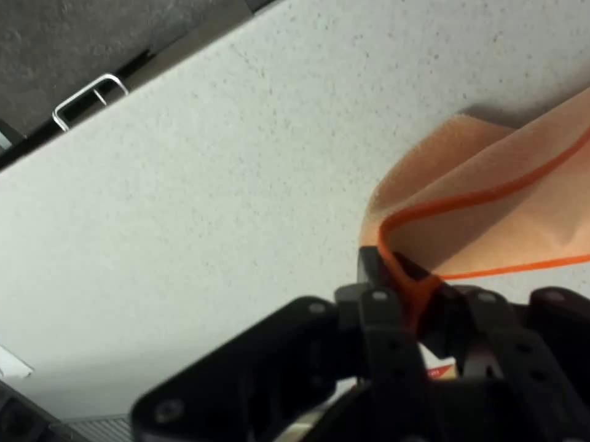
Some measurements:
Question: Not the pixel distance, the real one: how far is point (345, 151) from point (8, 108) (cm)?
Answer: About 171.7 cm apart.

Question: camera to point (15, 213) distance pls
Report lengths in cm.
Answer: It's roughly 45.6 cm from the lens.

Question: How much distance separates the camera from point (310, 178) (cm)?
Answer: 34.4 cm, roughly.

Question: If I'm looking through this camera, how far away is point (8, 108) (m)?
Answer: Close to 1.624 m.

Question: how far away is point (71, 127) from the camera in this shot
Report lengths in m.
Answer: Around 0.367 m.

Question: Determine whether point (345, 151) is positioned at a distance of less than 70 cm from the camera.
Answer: yes

